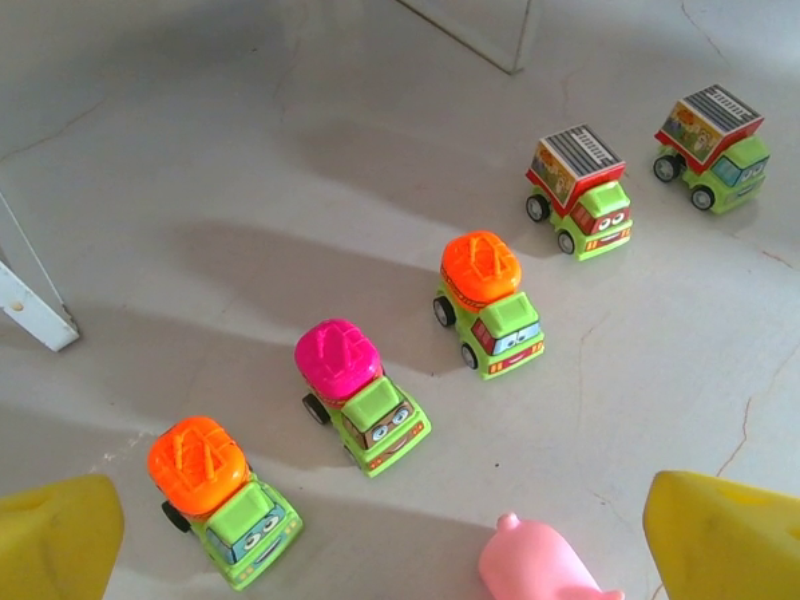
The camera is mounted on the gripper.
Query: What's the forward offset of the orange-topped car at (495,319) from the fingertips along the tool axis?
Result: Roughly 10.1cm
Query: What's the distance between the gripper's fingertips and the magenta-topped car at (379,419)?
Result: Roughly 8.1cm
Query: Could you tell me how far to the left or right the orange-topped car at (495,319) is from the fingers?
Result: Right by 4.2cm
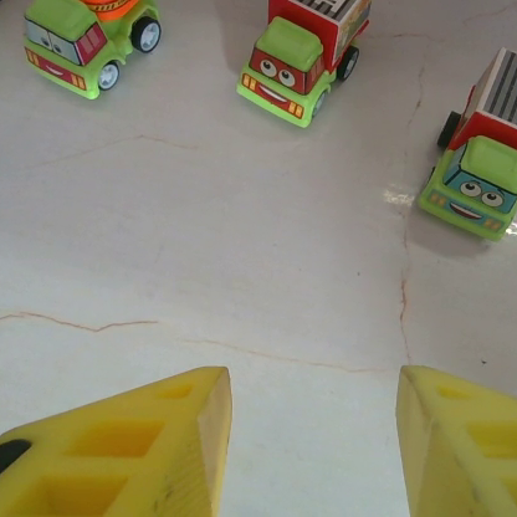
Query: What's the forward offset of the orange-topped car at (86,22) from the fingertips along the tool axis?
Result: Roughly 9.7cm
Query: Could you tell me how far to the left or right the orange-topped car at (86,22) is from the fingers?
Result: Left by 7.4cm
